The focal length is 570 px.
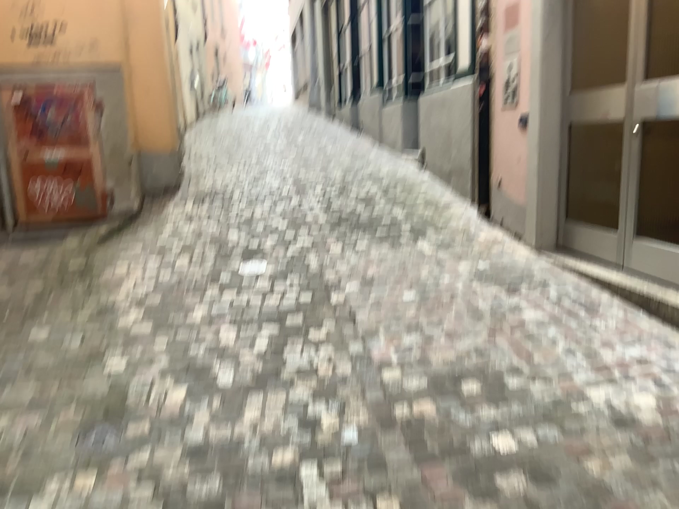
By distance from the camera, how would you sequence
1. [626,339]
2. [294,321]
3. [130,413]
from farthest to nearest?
[294,321], [626,339], [130,413]

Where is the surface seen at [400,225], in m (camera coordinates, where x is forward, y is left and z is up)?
(4.95, -0.58, 0.26)

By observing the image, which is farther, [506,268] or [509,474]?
[506,268]

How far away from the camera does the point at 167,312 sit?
326 cm

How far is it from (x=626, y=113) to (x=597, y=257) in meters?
0.91

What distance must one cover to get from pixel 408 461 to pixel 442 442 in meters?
0.17

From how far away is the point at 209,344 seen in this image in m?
2.87

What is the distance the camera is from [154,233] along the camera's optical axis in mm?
4879

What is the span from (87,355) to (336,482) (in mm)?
1514

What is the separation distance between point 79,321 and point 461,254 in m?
2.60

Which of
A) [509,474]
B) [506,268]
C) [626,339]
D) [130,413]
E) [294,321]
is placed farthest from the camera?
[506,268]

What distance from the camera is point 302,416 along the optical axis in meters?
2.26

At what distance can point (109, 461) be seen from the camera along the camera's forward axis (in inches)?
78.9

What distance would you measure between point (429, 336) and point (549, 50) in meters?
2.27

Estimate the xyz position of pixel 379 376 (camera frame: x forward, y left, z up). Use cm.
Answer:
(256, -21, -55)

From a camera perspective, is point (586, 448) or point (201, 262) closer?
point (586, 448)

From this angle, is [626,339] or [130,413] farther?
[626,339]

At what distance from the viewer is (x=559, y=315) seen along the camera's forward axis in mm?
3107

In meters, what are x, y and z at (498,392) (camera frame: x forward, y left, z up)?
(2.38, -0.69, -0.58)

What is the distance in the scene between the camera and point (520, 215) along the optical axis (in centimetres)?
437

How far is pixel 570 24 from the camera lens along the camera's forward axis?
384 centimetres

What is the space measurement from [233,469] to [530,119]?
321 cm

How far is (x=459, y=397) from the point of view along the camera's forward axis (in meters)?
2.36
